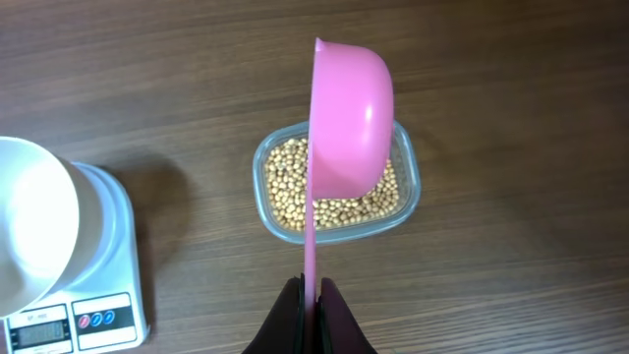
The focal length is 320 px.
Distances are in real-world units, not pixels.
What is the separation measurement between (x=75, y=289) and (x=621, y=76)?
27.37 inches

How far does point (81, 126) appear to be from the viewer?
0.408 metres

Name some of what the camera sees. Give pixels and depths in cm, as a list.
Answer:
- container [408, 201]: 30.6 cm
- beans [339, 212]: 32.4 cm
- pink scoop [349, 118]: 11.2 cm
- bowl [29, 231]: 35.2 cm

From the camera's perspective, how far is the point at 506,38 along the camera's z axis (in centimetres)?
40.5

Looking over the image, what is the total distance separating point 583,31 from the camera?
403mm

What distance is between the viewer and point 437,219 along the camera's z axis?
14.65 inches

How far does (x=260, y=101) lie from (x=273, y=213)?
159 mm

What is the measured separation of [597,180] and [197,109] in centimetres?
49.2

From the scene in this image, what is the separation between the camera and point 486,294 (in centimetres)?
35.7

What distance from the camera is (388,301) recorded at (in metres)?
0.360

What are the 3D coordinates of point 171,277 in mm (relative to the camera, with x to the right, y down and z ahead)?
(-164, 119, 373)

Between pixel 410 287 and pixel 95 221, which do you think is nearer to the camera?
pixel 95 221

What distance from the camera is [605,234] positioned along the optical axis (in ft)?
1.190

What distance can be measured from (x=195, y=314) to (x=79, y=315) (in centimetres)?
12.5

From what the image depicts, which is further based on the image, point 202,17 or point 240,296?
point 202,17

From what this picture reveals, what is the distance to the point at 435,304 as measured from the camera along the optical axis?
1.174 feet

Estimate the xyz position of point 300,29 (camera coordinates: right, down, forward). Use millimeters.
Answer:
(-14, -194, 418)

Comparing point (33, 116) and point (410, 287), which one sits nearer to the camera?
point (410, 287)
